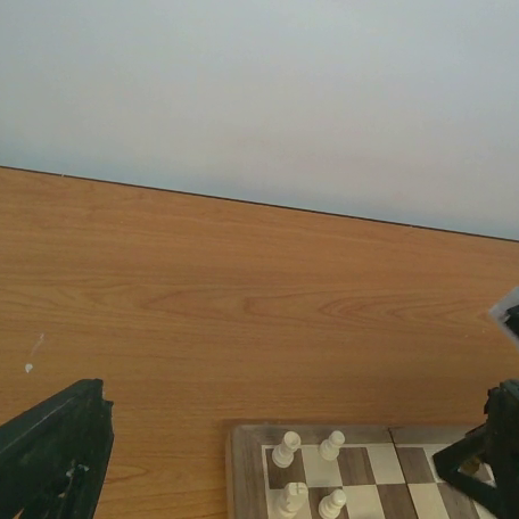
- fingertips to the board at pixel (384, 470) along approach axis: 185 mm.
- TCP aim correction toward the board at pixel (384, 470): Right: 72 mm / down: 251 mm.
